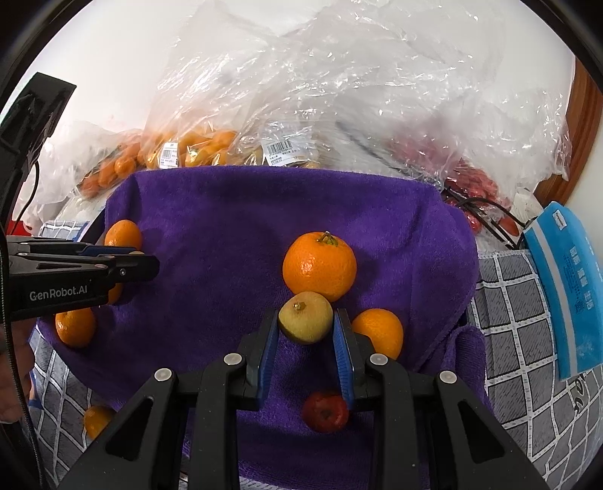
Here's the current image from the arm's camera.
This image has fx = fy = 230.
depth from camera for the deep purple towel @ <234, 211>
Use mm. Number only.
199
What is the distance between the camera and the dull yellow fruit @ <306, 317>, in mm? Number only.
105
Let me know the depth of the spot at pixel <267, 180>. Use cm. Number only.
18.9
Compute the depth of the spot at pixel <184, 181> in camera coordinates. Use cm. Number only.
20.0
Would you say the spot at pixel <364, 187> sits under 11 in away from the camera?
yes
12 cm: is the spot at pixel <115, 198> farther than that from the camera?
yes
